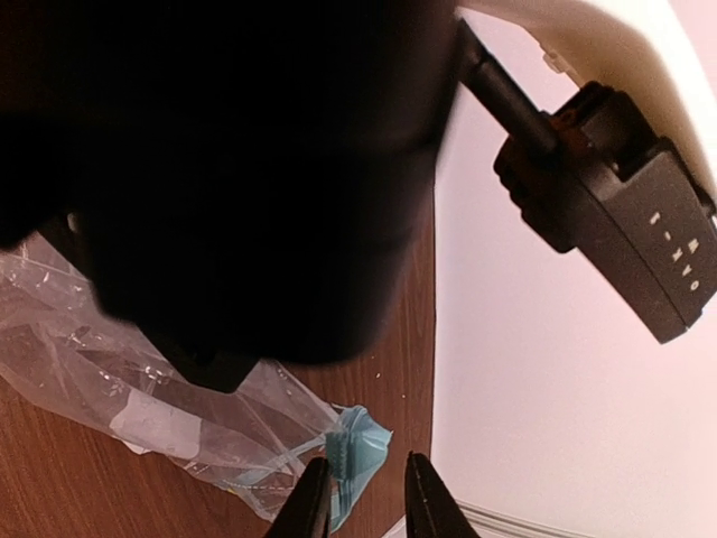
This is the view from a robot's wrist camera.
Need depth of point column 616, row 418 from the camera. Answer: About 47.5 centimetres.
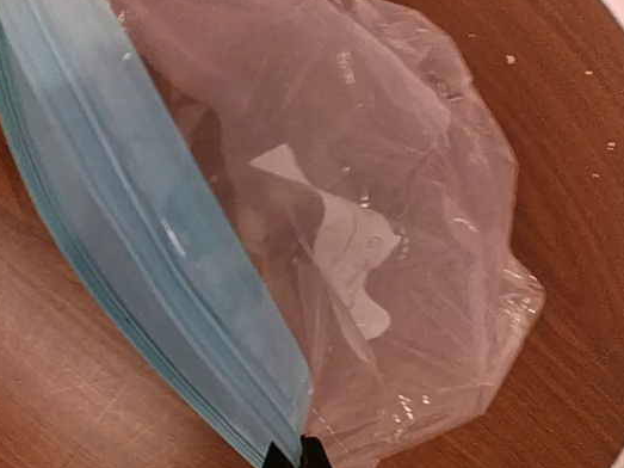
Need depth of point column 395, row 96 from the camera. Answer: About 21.3 centimetres.
